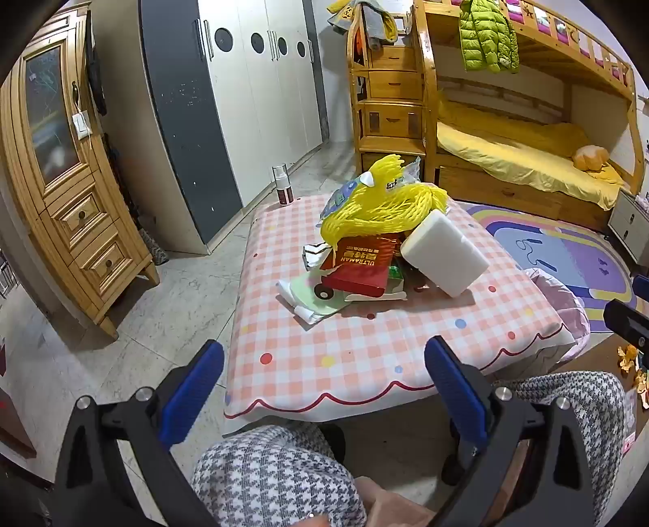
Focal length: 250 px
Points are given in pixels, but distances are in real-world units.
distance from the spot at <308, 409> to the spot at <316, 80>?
276.6 cm or so.

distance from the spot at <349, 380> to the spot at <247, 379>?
11.3 cm or so.

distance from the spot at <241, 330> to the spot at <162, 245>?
127.3 cm or so.

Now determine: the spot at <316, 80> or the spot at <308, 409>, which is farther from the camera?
I think the spot at <316, 80>.

